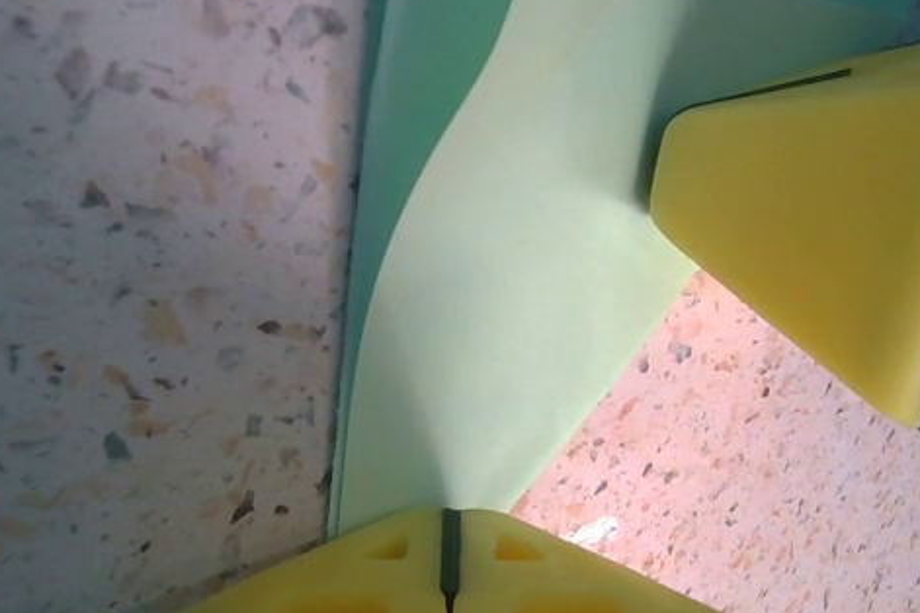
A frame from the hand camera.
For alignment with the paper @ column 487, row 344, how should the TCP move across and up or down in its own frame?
right 0.2 in, then up 0.9 in
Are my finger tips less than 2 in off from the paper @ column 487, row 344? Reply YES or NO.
YES
